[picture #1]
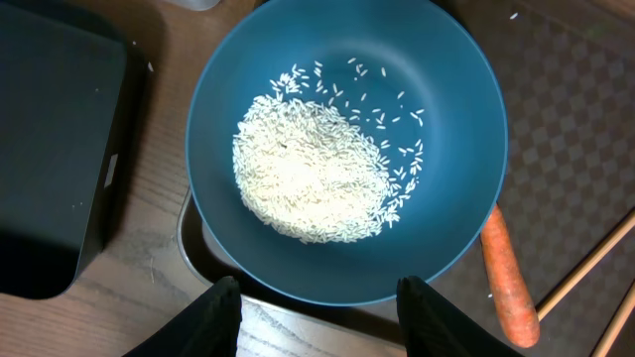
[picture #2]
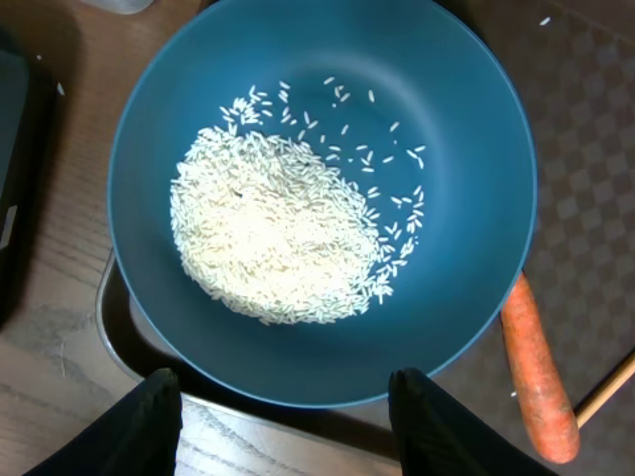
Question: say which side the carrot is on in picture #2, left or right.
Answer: right

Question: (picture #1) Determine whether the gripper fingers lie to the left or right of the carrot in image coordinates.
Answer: left

